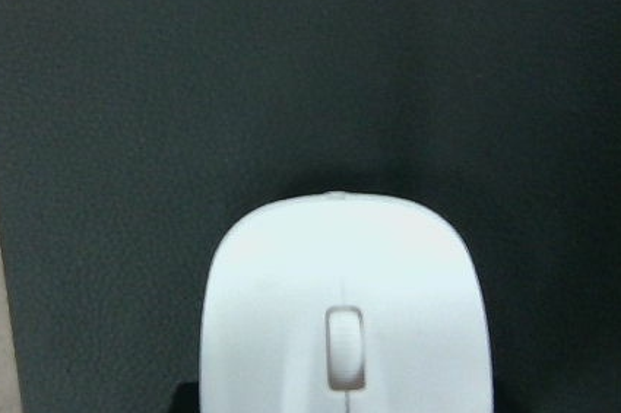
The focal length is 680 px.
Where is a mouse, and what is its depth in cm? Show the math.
Location: (347, 400)
Edge pixels: (200, 356), (490, 356)
Apparent span = 490 − 200 = 290 px
Actual span ≈ 5.7 cm
Distance = focal length × actual span ÷ apparent span = 680 × 5.7 ÷ 290 = 13.4 cm
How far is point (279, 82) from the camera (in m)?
0.152
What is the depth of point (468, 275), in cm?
13.7
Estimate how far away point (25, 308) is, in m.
0.160
